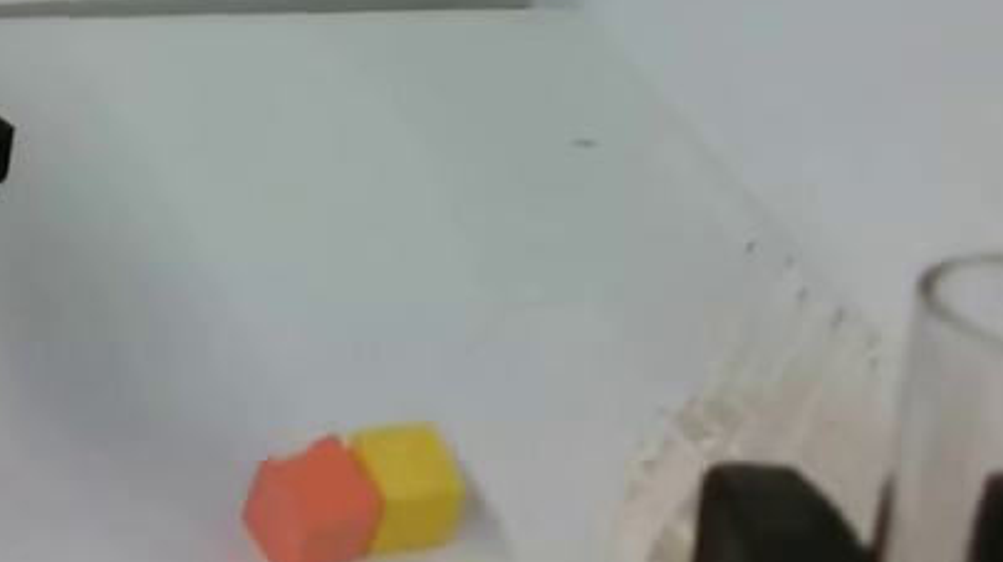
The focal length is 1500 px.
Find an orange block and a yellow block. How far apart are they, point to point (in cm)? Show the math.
Orange block: at (315, 503), depth ≈ 56.7 cm
Yellow block: at (409, 464), depth ≈ 59.5 cm
Offset across the image ≈ 3.9 cm
Depth offset = 59.5 - 56.7 = 2.8 cm
Total distance = √(offset across the image² + depth offset²) = √(3.9² + 2.8²) = 4.8 cm
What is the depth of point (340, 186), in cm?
79.6
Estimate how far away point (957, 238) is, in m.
0.76
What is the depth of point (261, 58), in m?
0.88
